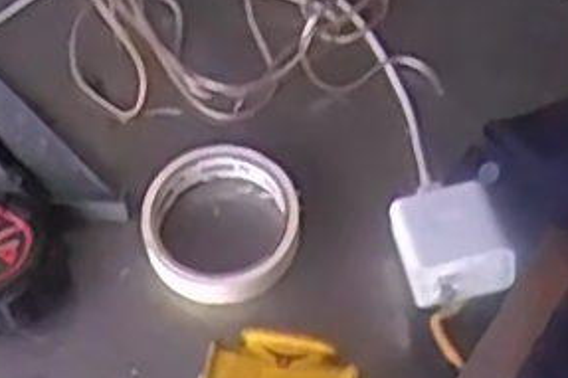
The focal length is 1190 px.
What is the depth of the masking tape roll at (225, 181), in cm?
68.8
